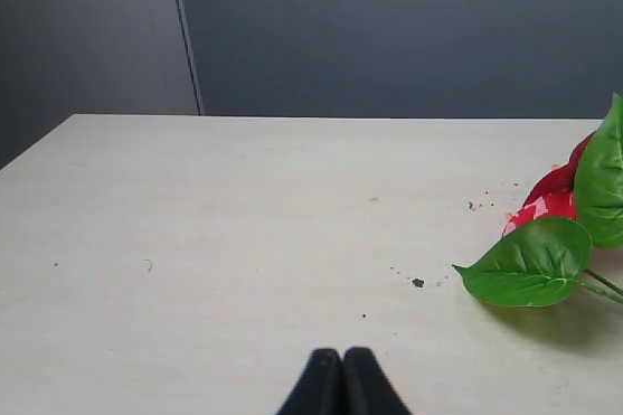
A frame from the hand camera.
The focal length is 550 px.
**Question:** Suppose the flower located at (549, 198) is slid to the left in the camera's view while the gripper stays still. Relative to the gripper, is the flower located at (549, 198) moving toward it or away from it?
**Answer:** toward it

**Question:** Swinging the camera left or right would put the flower located at (549, 198) closer to the centre of view. Which is it?
**Answer:** right

